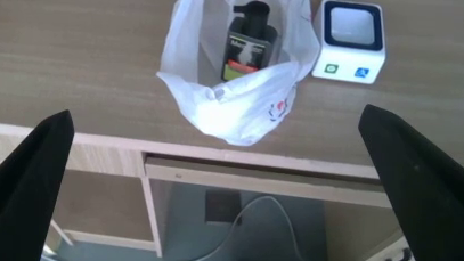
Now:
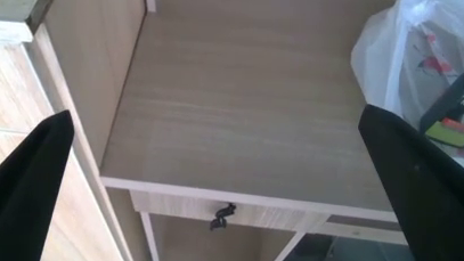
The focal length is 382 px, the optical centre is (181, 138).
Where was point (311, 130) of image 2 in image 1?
[123, 76]
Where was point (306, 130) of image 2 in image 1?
[118, 76]
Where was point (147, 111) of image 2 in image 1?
out of view
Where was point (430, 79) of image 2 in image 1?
hidden
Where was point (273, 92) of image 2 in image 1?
[99, 45]
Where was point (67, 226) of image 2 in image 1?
out of view
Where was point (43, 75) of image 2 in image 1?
out of view
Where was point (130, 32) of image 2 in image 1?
out of view
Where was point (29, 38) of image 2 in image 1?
out of view
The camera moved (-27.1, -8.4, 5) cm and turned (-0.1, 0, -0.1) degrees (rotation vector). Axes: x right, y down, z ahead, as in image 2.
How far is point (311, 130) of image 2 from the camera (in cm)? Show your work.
In image 1: (123, 76)
Lens distortion: small
Corrected for the turn = (123, 76) rotated by (0.1, 0, 0.1) degrees = (123, 75)
Shift in x = 123 - 311 = -188 px
Pixels from centre = 123 - 181 = -58 px
Depth = (focal length · move right - pixels from centre · move ahead) / shift = (382 · (-27.1) - (-58) · 5) / (-188) = (-10352.2 - (-290)) / (-188) = -10062.2 / (-188) = 53.5 cm
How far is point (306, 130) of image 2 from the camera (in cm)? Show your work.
In image 1: (118, 76)
Lens distortion: small
Corrected for the turn = (118, 76) rotated by (0.1, 0, 0.1) degrees = (118, 75)
Shift in x = 118 - 306 = -188 px
Pixels from centre = 118 - 181 = -63 px
Depth = (focal length · move right - pixels from centre · move ahead) / shift = (382 · (-27.1) - (-63) · 5) / (-188) = (-10352.2 - (-315)) / (-188) = -10037.2 / (-188) = 53.4 cm
